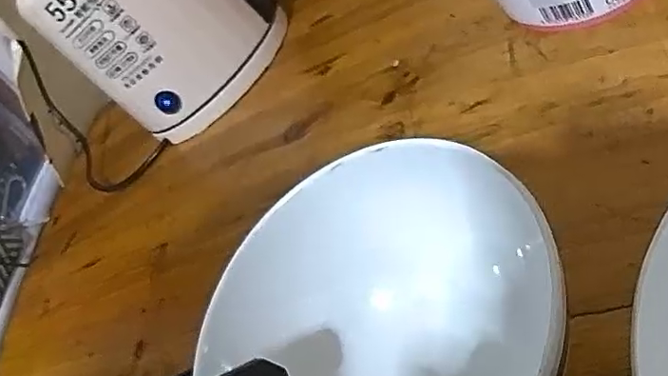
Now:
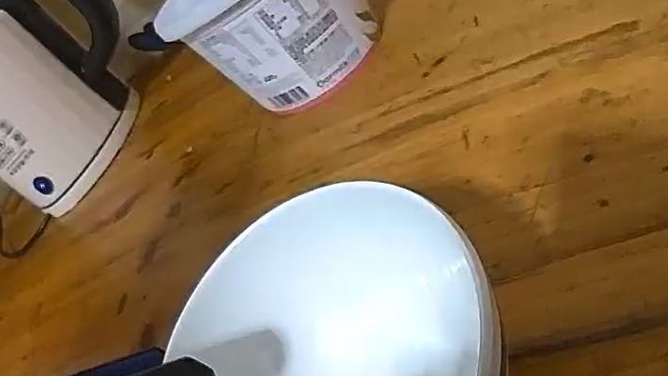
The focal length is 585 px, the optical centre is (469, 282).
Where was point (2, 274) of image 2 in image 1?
[91, 212]
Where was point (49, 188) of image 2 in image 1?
[175, 105]
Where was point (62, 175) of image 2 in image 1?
[194, 91]
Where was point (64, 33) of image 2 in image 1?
out of view
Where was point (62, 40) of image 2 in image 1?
out of view
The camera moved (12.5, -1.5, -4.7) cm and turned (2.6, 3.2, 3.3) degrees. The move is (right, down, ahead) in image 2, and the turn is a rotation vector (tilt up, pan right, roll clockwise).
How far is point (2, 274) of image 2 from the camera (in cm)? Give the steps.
Match in image 1: (91, 212)
Lens distortion: too large to triangulate
Depth ≈ 45.4 cm
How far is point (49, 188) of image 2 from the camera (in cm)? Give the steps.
Match in image 1: (175, 105)
Lens distortion: too large to triangulate
Depth ≈ 40.2 cm
